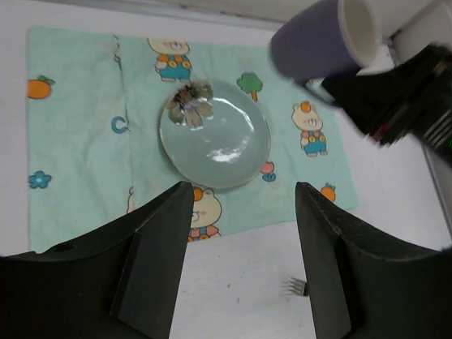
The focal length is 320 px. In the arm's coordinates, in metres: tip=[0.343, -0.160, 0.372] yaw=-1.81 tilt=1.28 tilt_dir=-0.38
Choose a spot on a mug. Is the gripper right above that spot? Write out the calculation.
Mug: at (330, 39)
Spot straight below the gripper: (144, 244)
Error right in the image ≈ 0.114 m
Error up in the image ≈ 0.170 m
Image right, in the arm's axes = (cos(yaw), sin(yaw)) = (cos(-1.81), sin(-1.81)) = (-0.237, -0.972)
Image up, in the arm's axes = (-sin(yaw), cos(yaw)) = (0.972, -0.237)
Move = error right × image right + error up × image up = 0.114 × (-0.237, -0.972) + 0.170 × (0.972, -0.237) = (0.138, -0.151) m
Goal = tip + move = (0.343, -0.160) + (0.138, -0.151) = (0.481, -0.311) m
Length of the move = √(0.138² + (-0.151)²) = 0.205 m
Lined up (within 0.02 m)? 0.205 ≥ 0.02, so no
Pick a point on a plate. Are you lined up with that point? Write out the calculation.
Plate: at (222, 152)
Spot straight below the gripper: (144, 244)
Error right in the image ≈ 0.113 m
Error up in the image ≈ 0.157 m
Image right, in the arm's axes = (cos(yaw), sin(yaw)) = (cos(-1.81), sin(-1.81)) = (-0.237, -0.972)
Image up, in the arm's axes = (-sin(yaw), cos(yaw)) = (0.972, -0.237)
Move = error right × image right + error up × image up = 0.113 × (-0.237, -0.972) + 0.157 × (0.972, -0.237) = (0.126, -0.147) m
Goal = tip + move = (0.343, -0.160) + (0.126, -0.147) = (0.469, -0.307) m
Length of the move = √(0.126² + (-0.147)²) = 0.194 m
Lined up (within 0.02 m)? 0.194 ≥ 0.02, so no
